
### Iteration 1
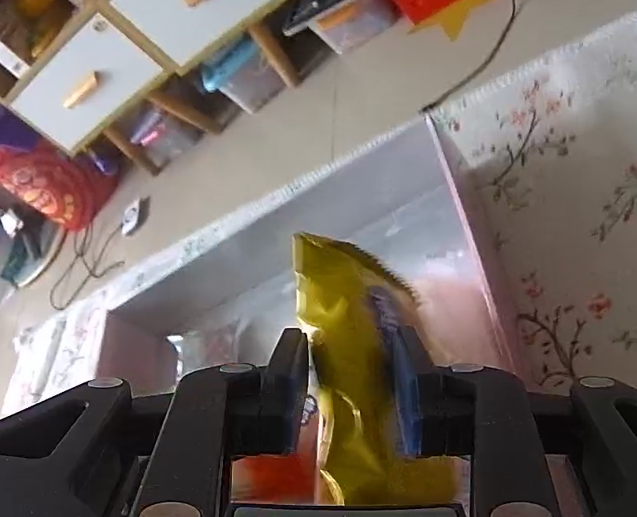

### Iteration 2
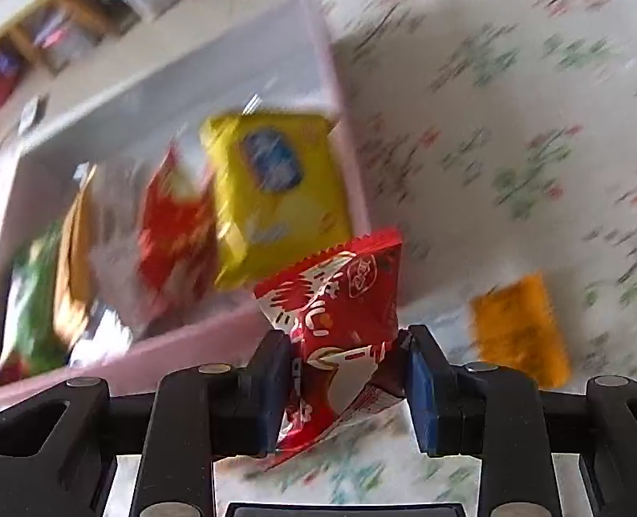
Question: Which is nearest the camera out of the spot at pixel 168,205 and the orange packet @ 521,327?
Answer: orange packet @ 521,327

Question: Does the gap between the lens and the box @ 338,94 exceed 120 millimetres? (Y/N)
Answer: Y

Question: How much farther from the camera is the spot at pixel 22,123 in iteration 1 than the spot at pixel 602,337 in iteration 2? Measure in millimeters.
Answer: 1041

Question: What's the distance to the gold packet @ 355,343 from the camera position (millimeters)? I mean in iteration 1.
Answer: 121

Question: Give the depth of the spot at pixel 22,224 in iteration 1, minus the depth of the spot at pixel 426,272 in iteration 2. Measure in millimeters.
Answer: 1334

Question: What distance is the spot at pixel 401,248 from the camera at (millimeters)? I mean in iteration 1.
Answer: 298

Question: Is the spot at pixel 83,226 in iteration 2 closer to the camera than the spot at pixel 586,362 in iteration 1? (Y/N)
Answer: N

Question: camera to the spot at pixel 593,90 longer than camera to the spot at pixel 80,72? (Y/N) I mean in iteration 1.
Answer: N

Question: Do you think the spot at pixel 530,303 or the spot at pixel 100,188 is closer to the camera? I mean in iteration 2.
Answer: spot at pixel 530,303

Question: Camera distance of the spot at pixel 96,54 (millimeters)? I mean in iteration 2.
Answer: 1201

